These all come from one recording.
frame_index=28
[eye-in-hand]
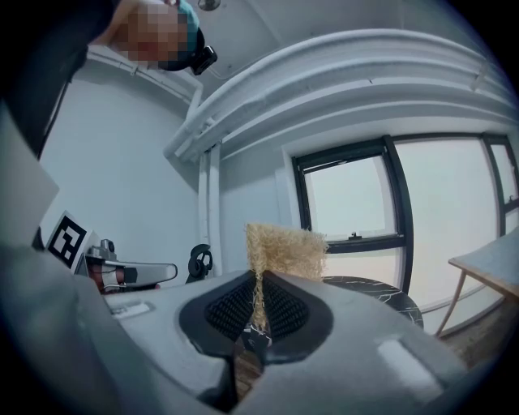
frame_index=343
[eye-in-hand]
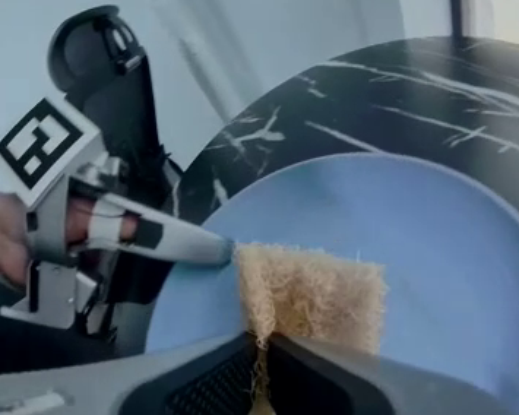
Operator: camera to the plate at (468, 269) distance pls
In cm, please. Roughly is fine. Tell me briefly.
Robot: The camera is 10 centimetres from the plate at (468, 269).
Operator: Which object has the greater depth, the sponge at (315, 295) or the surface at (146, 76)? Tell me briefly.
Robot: It would be the surface at (146, 76).
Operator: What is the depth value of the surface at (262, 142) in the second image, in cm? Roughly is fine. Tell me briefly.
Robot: 29 centimetres or so.
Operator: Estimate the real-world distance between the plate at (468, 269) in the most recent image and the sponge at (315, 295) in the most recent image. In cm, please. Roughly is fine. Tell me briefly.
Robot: That's roughly 10 centimetres.
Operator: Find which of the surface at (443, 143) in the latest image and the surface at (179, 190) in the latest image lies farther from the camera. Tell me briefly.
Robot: I think the surface at (179, 190) in the latest image.
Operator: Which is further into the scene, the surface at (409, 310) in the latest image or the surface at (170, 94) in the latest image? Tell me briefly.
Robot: The farther one is the surface at (170, 94) in the latest image.
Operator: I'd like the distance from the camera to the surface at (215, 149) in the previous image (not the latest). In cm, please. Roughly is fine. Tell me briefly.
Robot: Somewhere near 112 centimetres.
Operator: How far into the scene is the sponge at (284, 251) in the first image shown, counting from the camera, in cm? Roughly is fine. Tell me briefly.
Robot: 10 centimetres, roughly.
